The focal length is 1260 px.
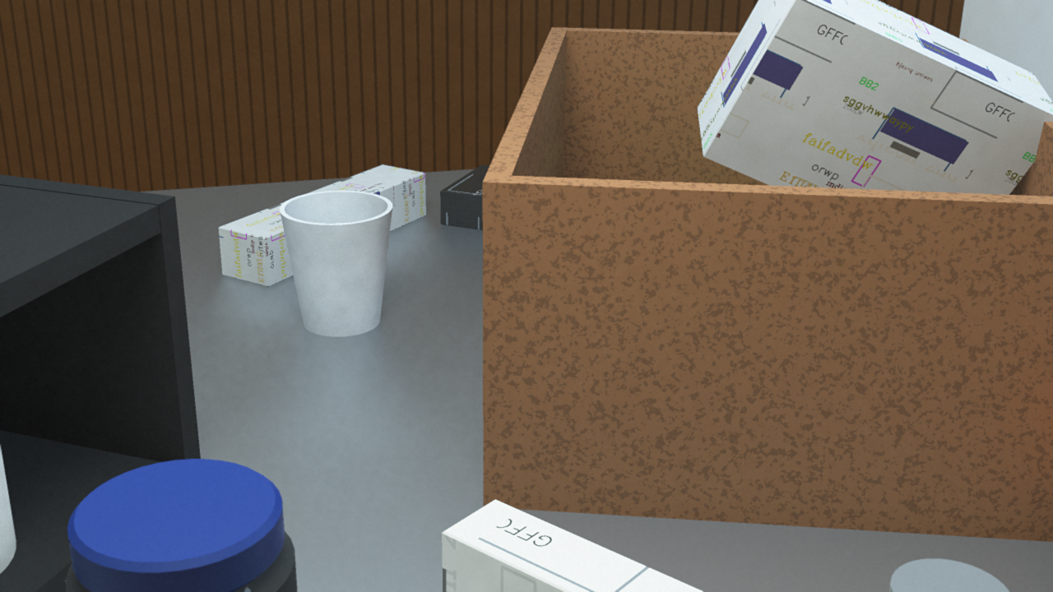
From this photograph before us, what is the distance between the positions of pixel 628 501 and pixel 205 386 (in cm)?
28.1

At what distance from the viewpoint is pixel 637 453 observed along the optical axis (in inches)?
24.19

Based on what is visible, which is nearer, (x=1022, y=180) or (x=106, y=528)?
(x=106, y=528)

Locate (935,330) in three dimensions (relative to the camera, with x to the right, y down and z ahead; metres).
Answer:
(0.187, 0.016, 0.576)

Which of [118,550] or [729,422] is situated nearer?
[118,550]

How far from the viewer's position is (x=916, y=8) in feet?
9.495

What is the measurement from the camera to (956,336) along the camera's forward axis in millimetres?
576

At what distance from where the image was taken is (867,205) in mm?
557

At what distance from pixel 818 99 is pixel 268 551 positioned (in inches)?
17.27

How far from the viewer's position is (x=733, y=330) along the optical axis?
23.05 inches

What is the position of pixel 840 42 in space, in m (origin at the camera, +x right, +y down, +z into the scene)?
(0.166, -0.135, 0.669)

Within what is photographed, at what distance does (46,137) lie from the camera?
335.4 centimetres

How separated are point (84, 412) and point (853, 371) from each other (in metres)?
0.386

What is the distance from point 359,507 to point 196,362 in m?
0.209

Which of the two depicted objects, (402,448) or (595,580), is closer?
(595,580)

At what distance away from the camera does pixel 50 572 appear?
555 mm

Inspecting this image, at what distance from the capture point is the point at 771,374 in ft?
1.942
